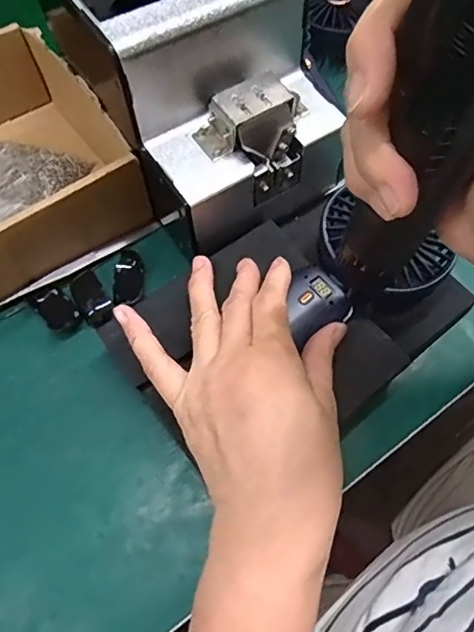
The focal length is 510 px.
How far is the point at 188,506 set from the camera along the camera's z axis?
0.308m

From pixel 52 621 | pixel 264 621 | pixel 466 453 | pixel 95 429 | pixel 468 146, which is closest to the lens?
pixel 468 146

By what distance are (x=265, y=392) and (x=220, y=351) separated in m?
0.039

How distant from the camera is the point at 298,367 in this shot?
0.247m

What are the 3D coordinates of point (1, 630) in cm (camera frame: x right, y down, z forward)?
(-12.0, 16.2, 28.3)

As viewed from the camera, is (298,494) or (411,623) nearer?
(298,494)

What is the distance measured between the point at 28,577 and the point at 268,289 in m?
0.202

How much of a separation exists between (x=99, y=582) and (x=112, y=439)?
0.076m

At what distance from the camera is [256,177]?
0.314m

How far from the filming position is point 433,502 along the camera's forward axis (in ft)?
1.500

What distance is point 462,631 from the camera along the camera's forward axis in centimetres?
25.6

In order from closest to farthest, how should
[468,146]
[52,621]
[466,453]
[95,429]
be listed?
1. [468,146]
2. [52,621]
3. [95,429]
4. [466,453]

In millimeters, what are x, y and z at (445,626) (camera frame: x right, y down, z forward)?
(109, 161, 267)

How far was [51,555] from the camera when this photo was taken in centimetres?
29.6

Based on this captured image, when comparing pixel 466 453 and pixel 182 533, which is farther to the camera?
pixel 466 453

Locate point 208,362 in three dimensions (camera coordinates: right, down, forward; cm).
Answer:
(-1.4, 2.4, 26.6)

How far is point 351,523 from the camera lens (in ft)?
2.634

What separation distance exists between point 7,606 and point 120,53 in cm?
29.4

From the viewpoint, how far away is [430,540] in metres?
0.383

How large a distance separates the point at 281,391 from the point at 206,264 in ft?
0.346

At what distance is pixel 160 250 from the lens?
0.396 metres

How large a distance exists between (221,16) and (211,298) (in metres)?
0.156

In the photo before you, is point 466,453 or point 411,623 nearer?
point 411,623
